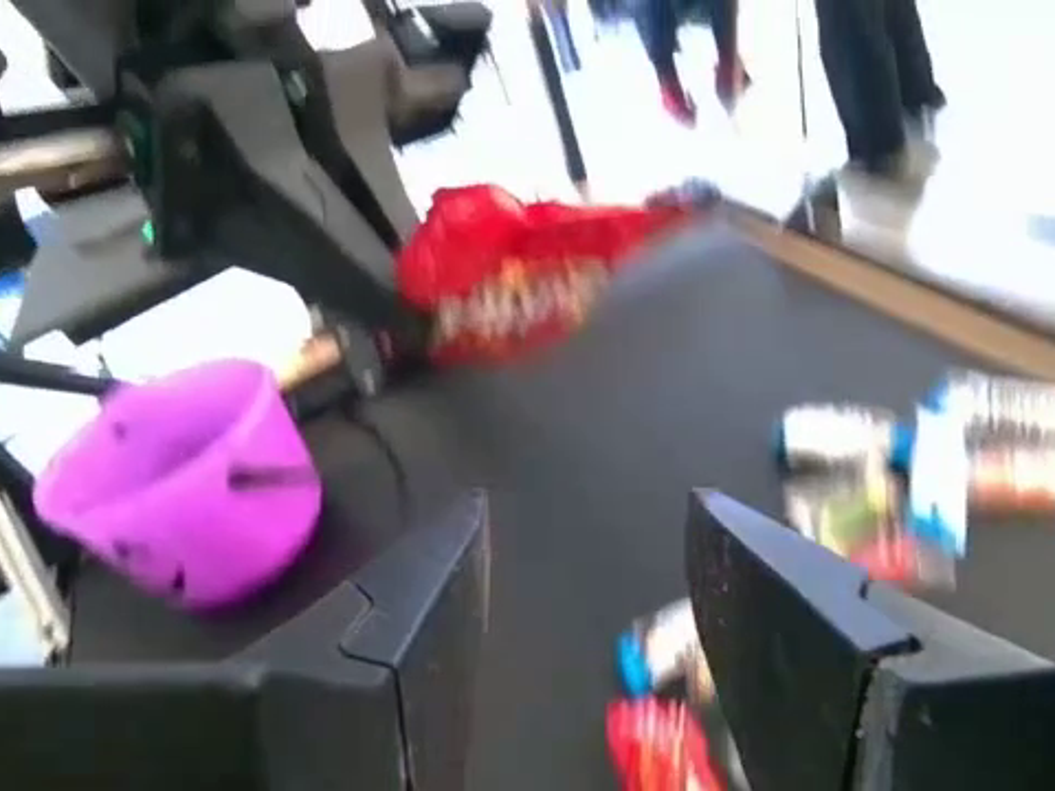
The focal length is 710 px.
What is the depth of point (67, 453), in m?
0.533
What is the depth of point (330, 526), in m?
0.575
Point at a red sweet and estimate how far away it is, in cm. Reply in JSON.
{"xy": [660, 750], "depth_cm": 35.4}
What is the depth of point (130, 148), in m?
0.174
